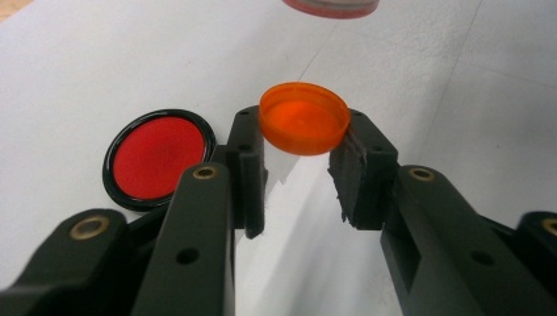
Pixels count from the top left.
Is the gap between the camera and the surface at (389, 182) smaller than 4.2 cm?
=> no
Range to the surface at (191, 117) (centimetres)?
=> Somewhere near 17.9 cm.
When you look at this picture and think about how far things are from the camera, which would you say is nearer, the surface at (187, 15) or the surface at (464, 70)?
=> The closer one is the surface at (464, 70).
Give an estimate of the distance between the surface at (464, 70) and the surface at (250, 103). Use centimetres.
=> Estimated: 15.0 cm.
